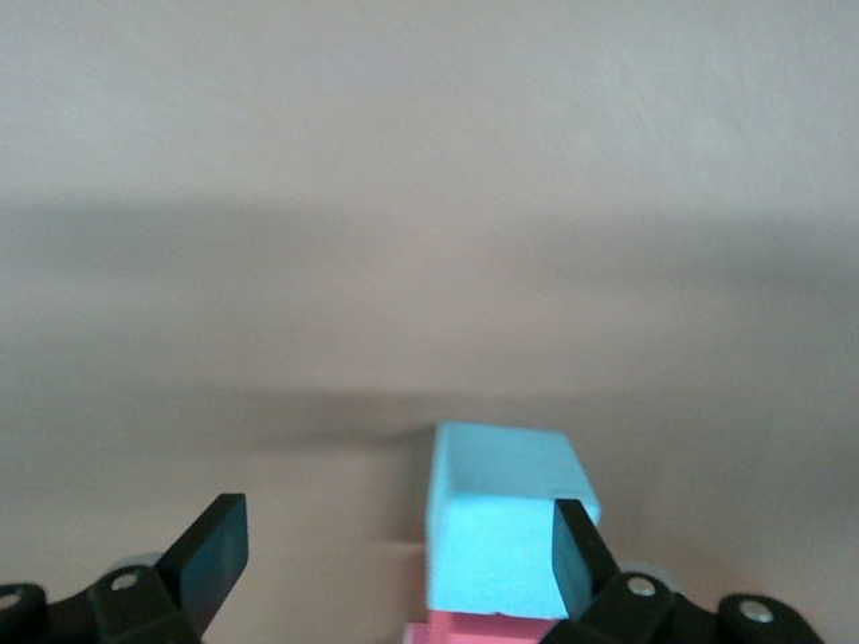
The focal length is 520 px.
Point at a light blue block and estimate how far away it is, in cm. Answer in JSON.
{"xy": [499, 476], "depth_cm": 20.1}
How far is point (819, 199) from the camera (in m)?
0.221
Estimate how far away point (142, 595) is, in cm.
10.0
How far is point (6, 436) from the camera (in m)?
0.245
